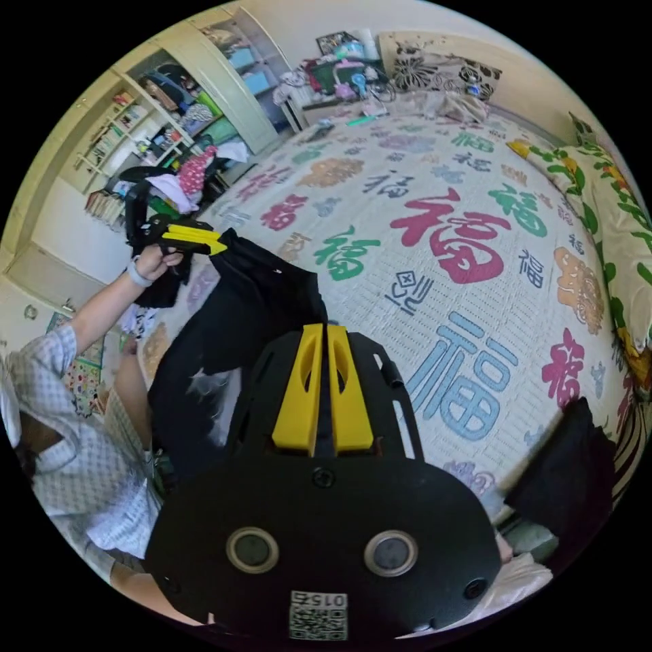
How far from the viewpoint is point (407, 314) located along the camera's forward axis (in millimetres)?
240

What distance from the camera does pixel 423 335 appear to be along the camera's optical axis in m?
0.226

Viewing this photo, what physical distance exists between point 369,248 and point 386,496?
310mm

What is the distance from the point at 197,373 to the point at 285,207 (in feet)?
1.414

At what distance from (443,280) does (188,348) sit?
519 mm

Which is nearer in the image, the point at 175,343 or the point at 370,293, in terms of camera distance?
the point at 370,293

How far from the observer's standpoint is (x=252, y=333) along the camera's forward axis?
0.314m

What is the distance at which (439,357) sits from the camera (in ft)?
0.694

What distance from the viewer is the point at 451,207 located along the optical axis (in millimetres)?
260

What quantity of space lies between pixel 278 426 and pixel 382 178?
1.590 feet

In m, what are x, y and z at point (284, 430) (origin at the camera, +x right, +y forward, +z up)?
(-0.015, 0.062, -0.035)

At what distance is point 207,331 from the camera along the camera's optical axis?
1.191ft

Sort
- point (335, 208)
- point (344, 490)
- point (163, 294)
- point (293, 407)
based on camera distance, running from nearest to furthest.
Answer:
point (344, 490) → point (293, 407) → point (335, 208) → point (163, 294)

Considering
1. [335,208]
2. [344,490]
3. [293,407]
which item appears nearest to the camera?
[344,490]

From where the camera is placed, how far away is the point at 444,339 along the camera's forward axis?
0.708ft

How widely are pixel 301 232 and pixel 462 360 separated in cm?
35.7

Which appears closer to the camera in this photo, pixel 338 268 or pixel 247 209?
pixel 338 268

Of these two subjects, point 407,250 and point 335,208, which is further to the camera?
point 335,208

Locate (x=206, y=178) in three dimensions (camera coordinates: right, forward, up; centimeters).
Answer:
(-64.8, 70.8, 82.0)

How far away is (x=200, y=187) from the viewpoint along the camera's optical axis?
726 millimetres

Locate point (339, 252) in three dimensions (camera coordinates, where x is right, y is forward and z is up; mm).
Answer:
(21, 303, 132)

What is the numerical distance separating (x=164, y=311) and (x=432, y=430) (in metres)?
0.751

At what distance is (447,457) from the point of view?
17.4 centimetres
